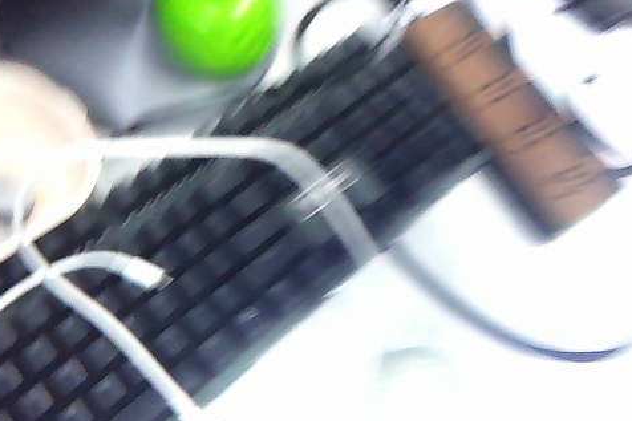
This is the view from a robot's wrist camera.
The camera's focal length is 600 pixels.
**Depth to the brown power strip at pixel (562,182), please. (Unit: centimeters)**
41.6

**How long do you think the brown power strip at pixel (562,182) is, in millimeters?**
187

